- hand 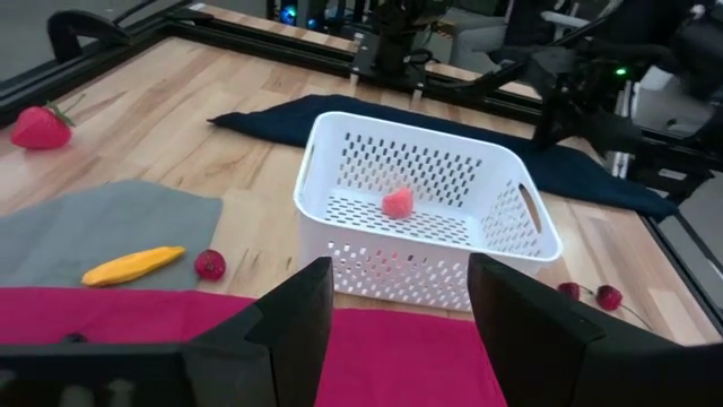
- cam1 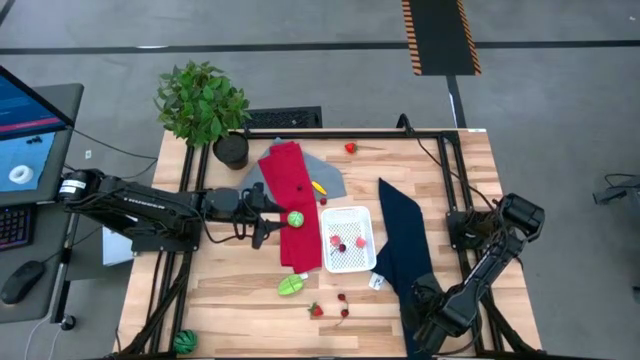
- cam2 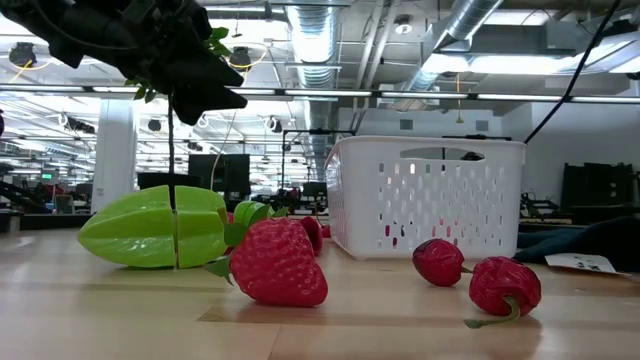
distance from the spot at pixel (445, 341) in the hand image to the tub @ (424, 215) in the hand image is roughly 15 cm
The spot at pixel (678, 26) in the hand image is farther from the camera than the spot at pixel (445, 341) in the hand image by 10 cm.
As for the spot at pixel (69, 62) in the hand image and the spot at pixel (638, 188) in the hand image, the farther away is the spot at pixel (638, 188) in the hand image.
